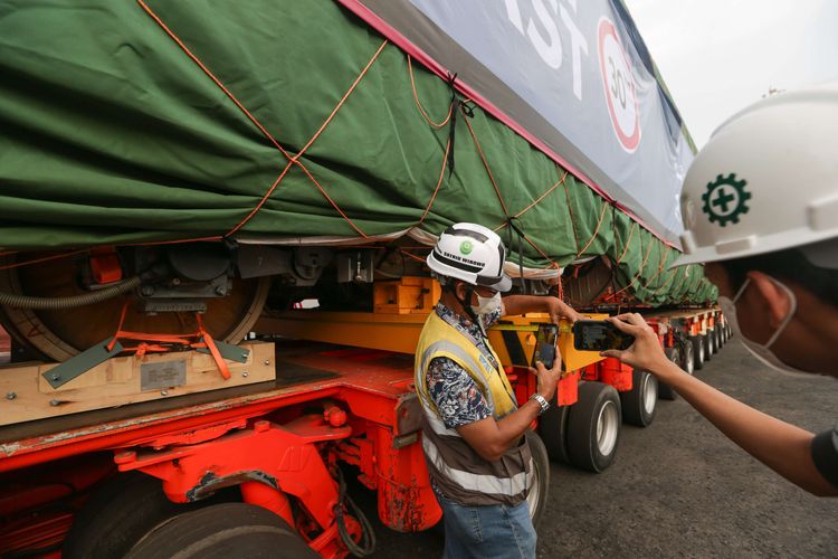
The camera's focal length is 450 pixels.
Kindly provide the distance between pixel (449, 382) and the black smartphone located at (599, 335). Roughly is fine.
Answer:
34 cm.
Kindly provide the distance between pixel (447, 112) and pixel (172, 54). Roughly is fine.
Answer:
70 cm.
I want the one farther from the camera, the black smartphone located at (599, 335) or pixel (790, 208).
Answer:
The black smartphone located at (599, 335).
